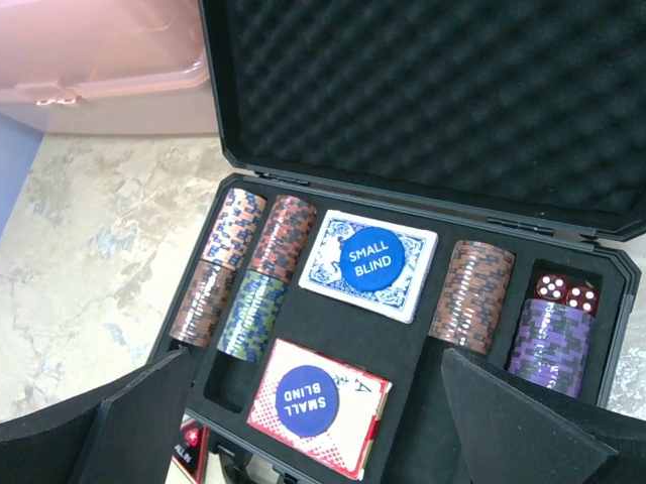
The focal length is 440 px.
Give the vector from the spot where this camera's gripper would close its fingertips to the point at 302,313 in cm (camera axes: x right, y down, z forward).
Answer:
(-1.4, 1.7, 19.1)

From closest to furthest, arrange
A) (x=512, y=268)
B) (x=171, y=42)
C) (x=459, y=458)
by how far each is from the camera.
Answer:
(x=459, y=458)
(x=512, y=268)
(x=171, y=42)

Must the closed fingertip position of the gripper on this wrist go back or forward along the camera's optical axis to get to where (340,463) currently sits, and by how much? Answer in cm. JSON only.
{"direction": "forward", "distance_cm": 13.7}

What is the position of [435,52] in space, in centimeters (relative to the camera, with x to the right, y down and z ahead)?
(7.4, -12.5, 29.0)

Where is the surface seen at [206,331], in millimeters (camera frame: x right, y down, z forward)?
(-96, 74, 360)

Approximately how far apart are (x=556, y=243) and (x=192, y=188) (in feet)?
1.235

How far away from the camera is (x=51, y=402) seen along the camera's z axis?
0.486 m

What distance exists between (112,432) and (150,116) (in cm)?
46.0

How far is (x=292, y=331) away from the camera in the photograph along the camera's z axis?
33.5 centimetres

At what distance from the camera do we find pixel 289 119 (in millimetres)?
374

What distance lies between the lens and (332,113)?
0.350 meters

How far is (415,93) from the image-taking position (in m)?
0.309

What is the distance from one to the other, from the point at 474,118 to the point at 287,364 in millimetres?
217

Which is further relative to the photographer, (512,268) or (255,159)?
(255,159)

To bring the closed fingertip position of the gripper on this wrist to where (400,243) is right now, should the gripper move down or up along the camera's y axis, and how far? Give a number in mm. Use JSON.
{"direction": "up", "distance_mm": 37}

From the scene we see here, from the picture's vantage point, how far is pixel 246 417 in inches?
12.91

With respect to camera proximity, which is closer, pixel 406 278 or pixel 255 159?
pixel 406 278

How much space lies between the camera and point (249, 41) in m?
0.359

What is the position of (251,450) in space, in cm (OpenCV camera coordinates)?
(-5.2, 15.3, 31.9)

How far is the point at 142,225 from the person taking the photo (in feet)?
1.688

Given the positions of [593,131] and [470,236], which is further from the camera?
[470,236]

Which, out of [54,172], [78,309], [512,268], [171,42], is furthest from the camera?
[54,172]

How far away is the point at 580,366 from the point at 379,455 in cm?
13.4

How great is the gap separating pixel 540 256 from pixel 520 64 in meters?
0.121

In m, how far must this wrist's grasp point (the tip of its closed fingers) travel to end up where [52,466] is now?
0.088

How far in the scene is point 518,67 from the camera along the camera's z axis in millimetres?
269

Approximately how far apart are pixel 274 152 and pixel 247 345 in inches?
6.76
